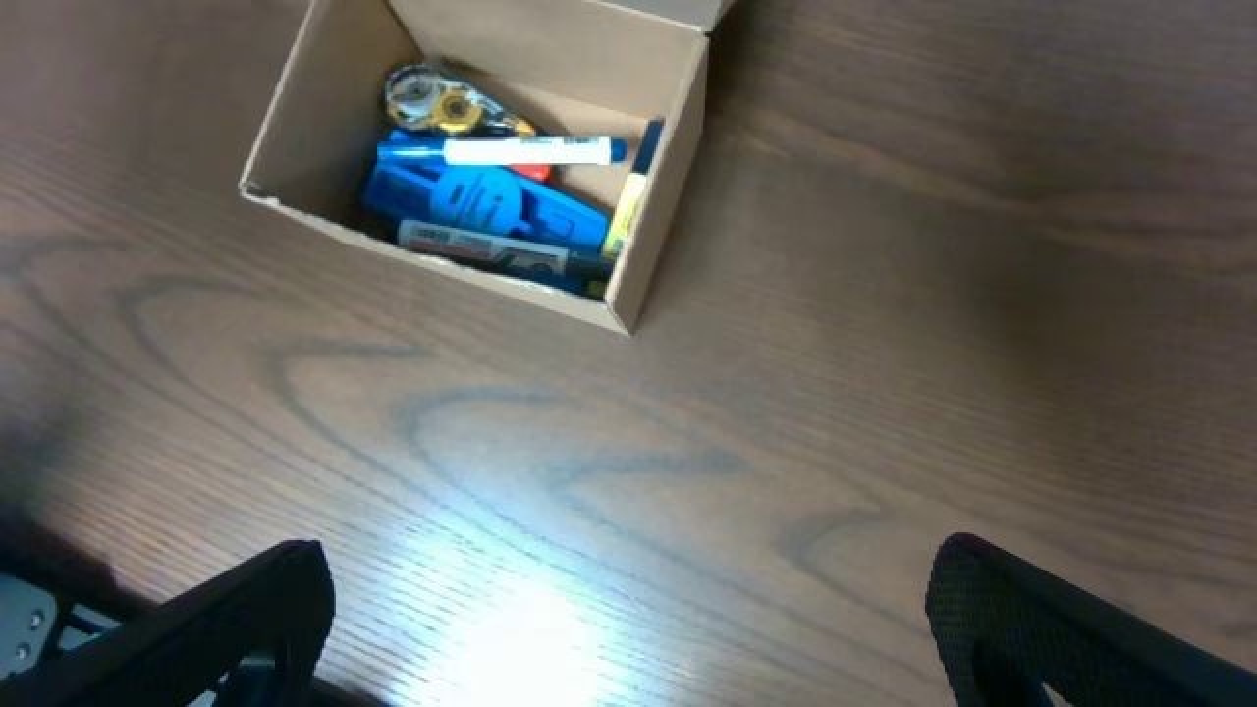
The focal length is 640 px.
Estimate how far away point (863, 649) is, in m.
0.344
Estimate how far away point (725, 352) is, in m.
0.370
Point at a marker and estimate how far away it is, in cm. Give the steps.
Location: (446, 150)
Endpoints: (378, 151), (625, 151)
Size in pixels = 625 − 378 = 247 px
Physical size ≈ 14.4 cm
Depth = focal length × physical size / size in pixels = 640 × 14.4 / 247 = 37.3 cm
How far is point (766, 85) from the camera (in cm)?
38.6
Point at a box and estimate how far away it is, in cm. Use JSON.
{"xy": [592, 65], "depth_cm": 35.2}
